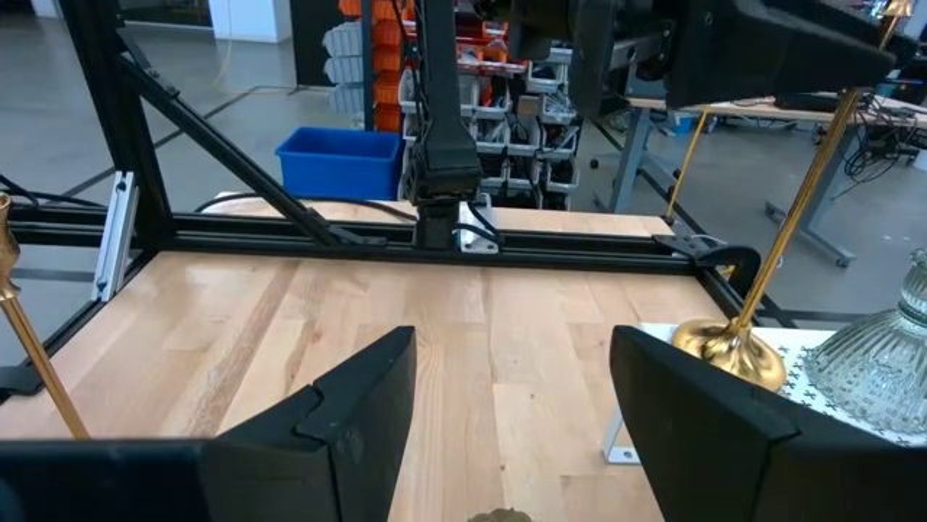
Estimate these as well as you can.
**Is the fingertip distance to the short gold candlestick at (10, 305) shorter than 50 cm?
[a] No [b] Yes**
b

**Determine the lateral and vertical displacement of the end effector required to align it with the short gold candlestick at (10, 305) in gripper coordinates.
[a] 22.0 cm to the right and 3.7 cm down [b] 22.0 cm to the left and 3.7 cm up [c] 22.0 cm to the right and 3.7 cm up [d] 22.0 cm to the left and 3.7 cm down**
d

